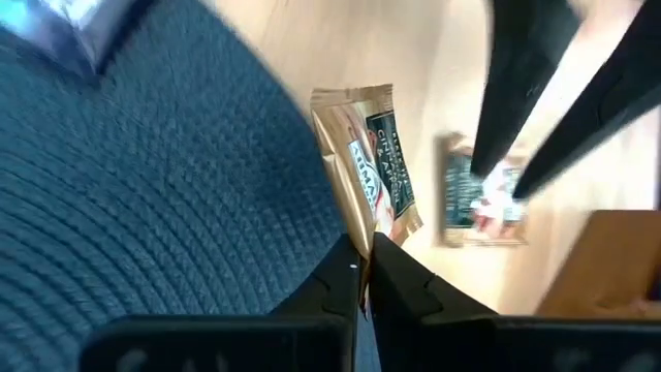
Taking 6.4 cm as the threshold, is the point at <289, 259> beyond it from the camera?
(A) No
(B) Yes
B
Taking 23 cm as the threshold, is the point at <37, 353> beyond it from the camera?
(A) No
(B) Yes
A
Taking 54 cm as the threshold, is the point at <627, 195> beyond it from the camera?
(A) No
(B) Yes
A
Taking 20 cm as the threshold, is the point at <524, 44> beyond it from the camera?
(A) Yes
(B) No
B
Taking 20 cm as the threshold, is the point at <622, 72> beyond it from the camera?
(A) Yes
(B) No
B
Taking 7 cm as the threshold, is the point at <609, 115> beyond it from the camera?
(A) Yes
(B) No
A
